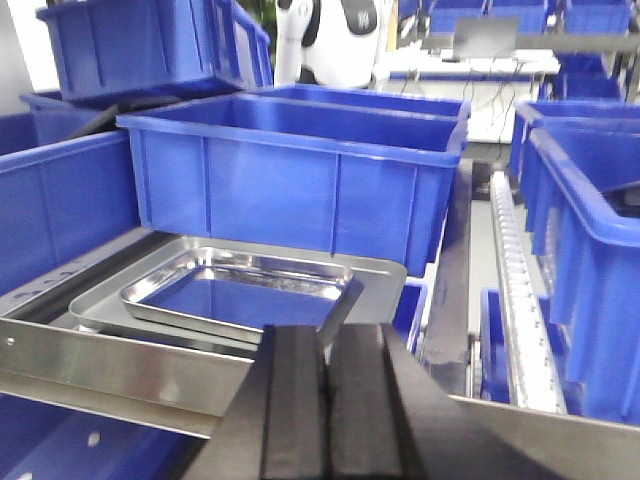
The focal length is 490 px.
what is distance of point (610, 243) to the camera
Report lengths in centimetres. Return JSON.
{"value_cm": 34.8}

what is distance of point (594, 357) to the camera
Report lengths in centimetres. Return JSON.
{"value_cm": 38.8}

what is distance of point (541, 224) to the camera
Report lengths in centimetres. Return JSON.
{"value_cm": 65.6}

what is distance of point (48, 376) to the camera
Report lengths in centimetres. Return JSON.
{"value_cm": 51.2}

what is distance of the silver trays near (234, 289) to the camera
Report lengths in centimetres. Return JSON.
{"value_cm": 62.6}

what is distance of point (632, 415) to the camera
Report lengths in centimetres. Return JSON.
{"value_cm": 38.4}

